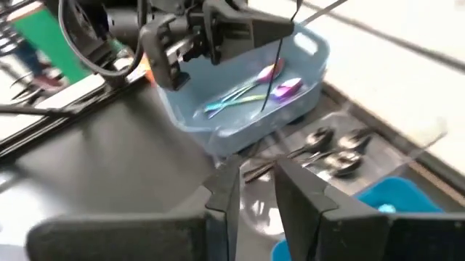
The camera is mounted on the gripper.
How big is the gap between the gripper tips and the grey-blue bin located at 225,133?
24.9 cm

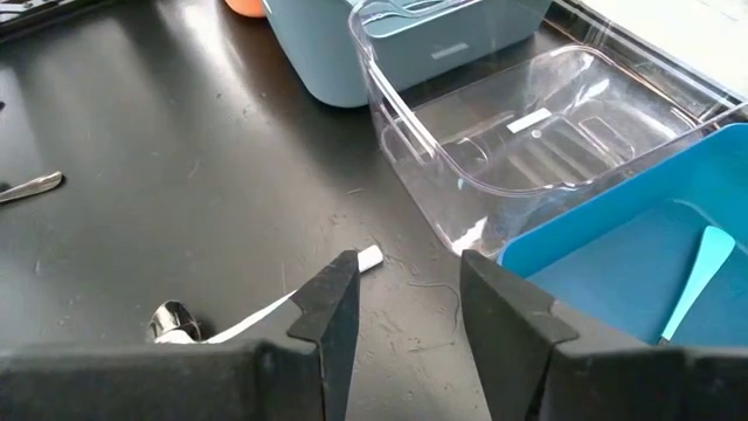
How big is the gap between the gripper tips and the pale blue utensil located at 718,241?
25.6 cm

